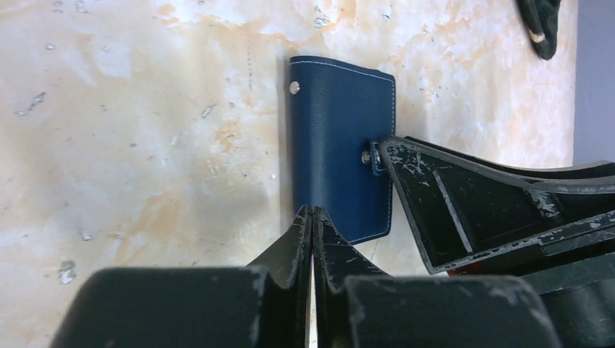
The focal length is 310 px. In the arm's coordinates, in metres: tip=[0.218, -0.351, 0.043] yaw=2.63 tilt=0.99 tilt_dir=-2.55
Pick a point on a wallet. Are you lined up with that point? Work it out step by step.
Wallet: pixel (342, 93)
Spot straight below the gripper: (280, 207)
Offset right in the picture ≈ 0.034 m
Offset up in the picture ≈ 0.065 m
Picture right, in the arm's axes = (cos(yaw), sin(yaw)) = (cos(2.63), sin(2.63)) = (-0.872, 0.490)
Picture up, in the arm's axes = (-sin(yaw), cos(yaw)) = (-0.490, -0.872)
Move = offset right × picture right + offset up × picture up = 0.034 × (-0.872, 0.490) + 0.065 × (-0.490, -0.872) = (-0.061, -0.040) m
Target = tip + move = (0.218, -0.351) + (-0.061, -0.040) = (0.157, -0.391) m
Length of the move = √((-0.061)² + (-0.040)²) = 0.073 m
Lined up (within 0.02 m)? 0.073 ≥ 0.02, so no
